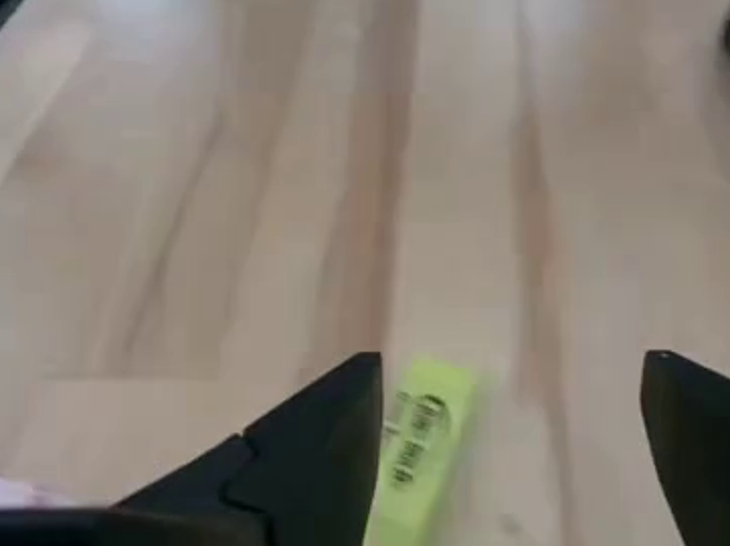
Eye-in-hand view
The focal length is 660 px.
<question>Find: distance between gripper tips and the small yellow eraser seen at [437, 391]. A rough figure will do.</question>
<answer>about 6 centimetres</answer>
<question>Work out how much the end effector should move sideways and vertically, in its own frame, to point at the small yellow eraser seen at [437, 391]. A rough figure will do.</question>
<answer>1 centimetre to the left, 3 centimetres down</answer>
